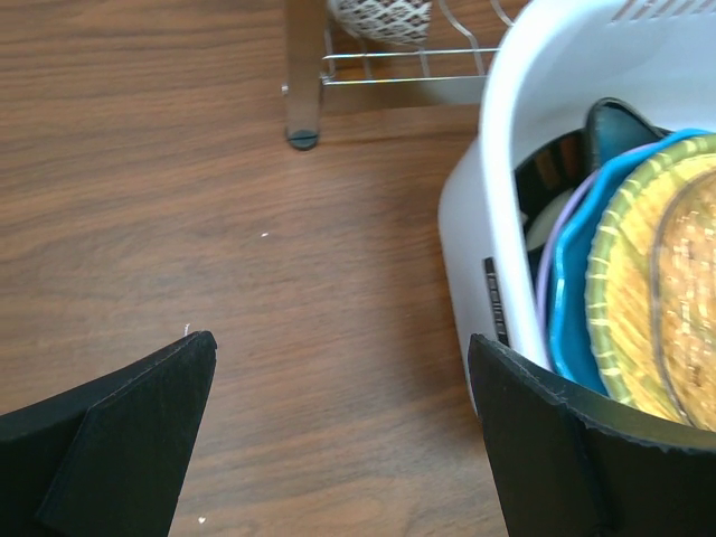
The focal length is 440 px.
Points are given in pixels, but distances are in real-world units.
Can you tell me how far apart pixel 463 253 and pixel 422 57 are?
0.130 metres

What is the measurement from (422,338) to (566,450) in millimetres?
230

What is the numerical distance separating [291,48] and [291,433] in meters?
0.229

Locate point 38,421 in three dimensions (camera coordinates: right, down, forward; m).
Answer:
(-0.057, 0.026, 0.075)

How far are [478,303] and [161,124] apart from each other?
24.2cm

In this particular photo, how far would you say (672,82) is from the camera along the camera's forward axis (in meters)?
0.263

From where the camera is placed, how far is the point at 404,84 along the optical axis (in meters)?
0.255

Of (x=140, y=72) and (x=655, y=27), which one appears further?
(x=140, y=72)

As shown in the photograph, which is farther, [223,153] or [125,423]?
[223,153]

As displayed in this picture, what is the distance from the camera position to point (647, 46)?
225 mm

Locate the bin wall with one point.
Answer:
(481, 234)

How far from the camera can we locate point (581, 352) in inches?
7.83

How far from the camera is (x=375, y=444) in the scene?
295 mm

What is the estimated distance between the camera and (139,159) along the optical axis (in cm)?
29.3

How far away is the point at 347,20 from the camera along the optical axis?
24.8 cm

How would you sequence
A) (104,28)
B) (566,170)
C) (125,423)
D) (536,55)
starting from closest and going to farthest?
(125,423) < (536,55) < (566,170) < (104,28)

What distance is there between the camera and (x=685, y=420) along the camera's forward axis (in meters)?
0.204

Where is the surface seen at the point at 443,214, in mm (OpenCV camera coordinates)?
(52, -39, 292)
